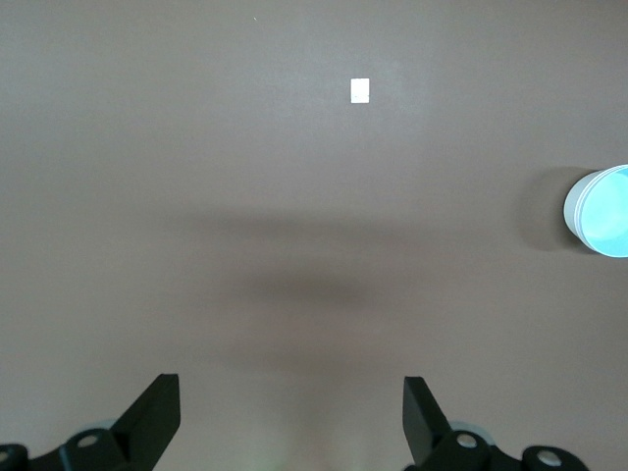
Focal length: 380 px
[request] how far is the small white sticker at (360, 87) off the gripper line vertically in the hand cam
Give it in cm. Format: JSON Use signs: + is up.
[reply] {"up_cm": 23.0}
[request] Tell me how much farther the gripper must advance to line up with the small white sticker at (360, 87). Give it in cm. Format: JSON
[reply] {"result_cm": 35.0}
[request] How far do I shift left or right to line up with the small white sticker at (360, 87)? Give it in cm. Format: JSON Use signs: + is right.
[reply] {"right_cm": 6.6}
